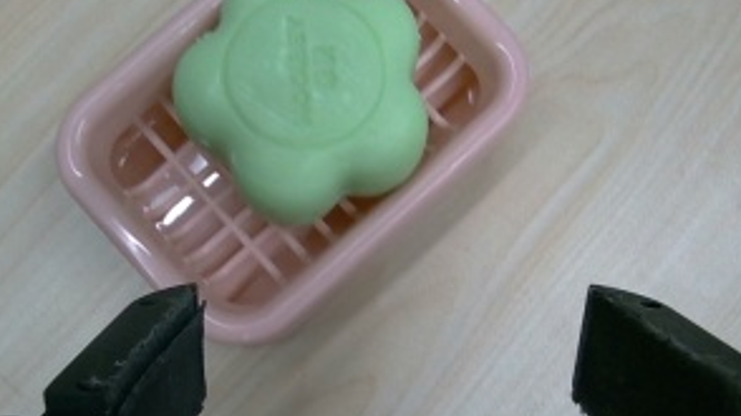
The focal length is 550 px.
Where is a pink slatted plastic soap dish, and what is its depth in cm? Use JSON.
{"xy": [147, 182], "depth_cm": 16.1}
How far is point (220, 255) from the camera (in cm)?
16.3
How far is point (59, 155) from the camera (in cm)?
15.0
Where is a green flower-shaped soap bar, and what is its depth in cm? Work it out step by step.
Pixel: (296, 94)
Opposite edges: (177, 103), (422, 103)
Apparent size = 422 - 177 = 245 px
True size ≈ 6.0 cm
Depth = focal length * true size / apparent size = 550 * 6.0 / 245 = 13.5 cm
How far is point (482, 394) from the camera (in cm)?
17.9
